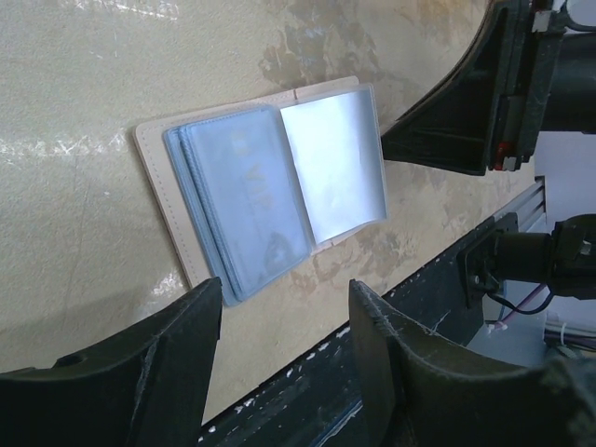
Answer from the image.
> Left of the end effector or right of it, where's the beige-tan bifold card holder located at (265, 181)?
Left
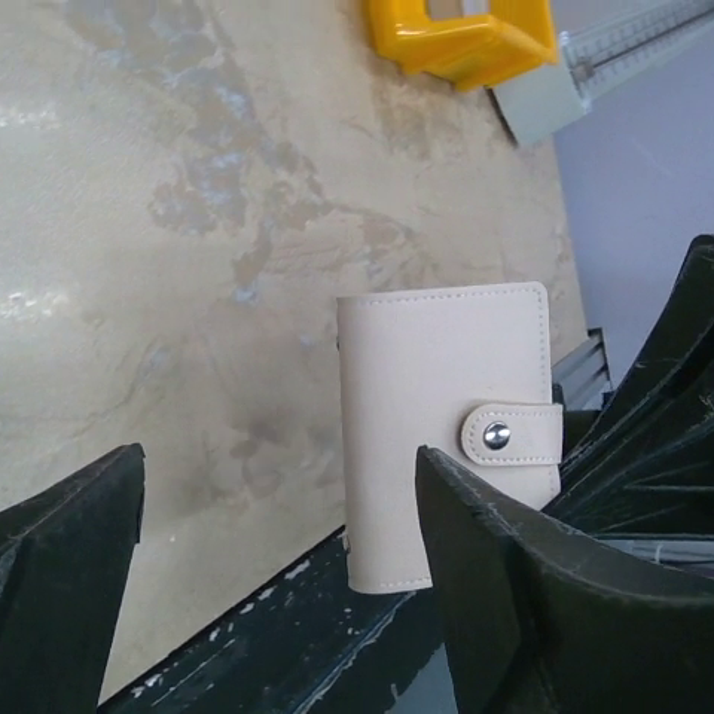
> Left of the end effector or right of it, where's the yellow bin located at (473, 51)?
Right
